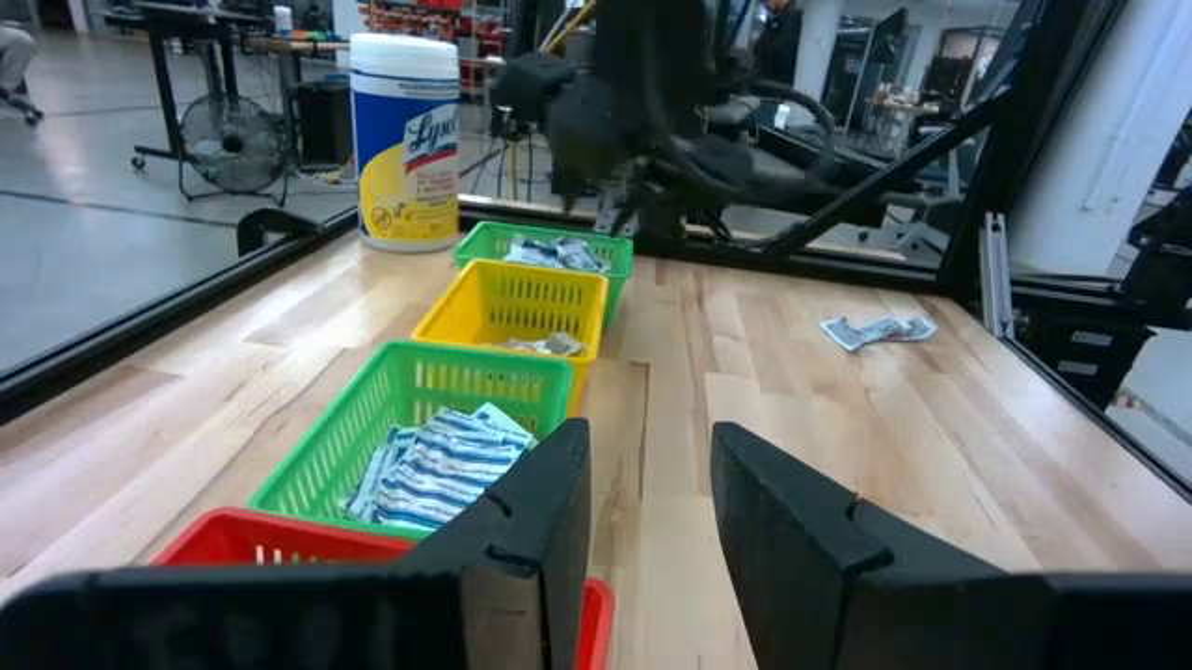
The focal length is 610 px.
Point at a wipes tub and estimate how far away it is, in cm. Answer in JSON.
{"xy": [403, 66], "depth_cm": 57.8}
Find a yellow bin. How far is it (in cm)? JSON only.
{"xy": [507, 300], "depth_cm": 51.2}
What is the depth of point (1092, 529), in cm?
38.0
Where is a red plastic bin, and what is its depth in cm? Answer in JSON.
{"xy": [233, 536], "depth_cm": 22.9}
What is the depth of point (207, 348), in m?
0.444
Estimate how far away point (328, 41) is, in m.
3.033
